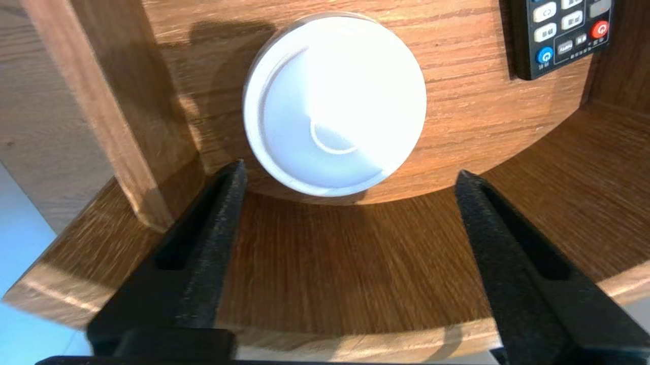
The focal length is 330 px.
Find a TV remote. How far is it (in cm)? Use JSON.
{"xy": [558, 35], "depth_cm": 17.7}
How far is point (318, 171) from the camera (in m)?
0.150
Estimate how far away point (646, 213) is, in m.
0.159
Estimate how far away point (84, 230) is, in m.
0.124
